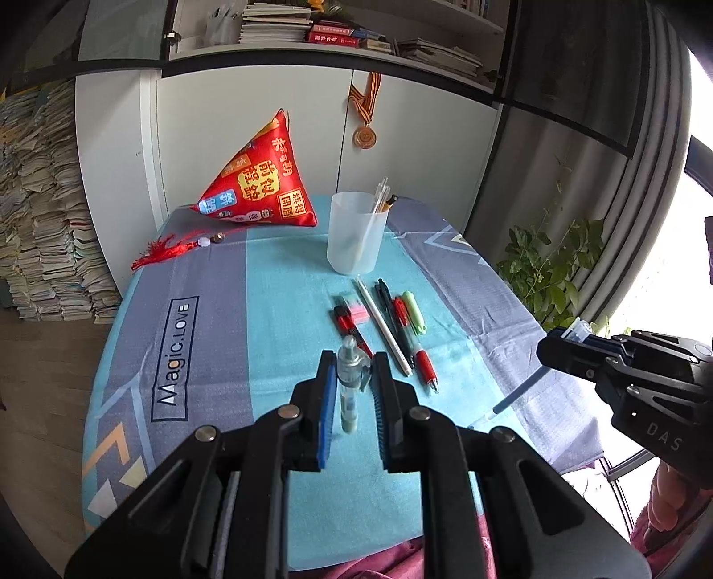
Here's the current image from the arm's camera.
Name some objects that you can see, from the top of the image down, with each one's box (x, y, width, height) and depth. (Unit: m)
- red triangular sachet: [190, 110, 127, 117], 0.375 m
- bronze medal: [353, 126, 24, 24], 0.677 m
- white plastic cup: [327, 192, 61, 84], 0.335 m
- green potted plant: [496, 211, 108, 120], 0.594 m
- white pencil: [355, 275, 57, 101], 0.318 m
- black pen: [375, 278, 40, 90], 0.351 m
- green highlighter: [402, 291, 24, 44], 0.313 m
- pink eraser: [340, 293, 30, 32], 0.308 m
- red pen: [393, 297, 45, 96], 0.266 m
- red pen: [333, 306, 40, 52], 0.297 m

